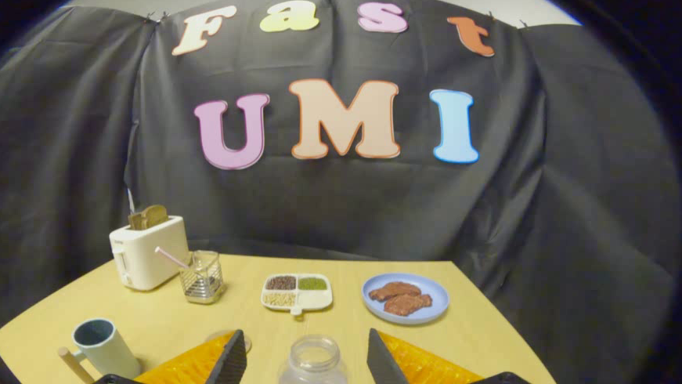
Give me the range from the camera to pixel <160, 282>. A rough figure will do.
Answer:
51 cm
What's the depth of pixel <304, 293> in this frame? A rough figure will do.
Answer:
50 cm
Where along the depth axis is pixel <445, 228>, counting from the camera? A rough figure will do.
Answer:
81 cm
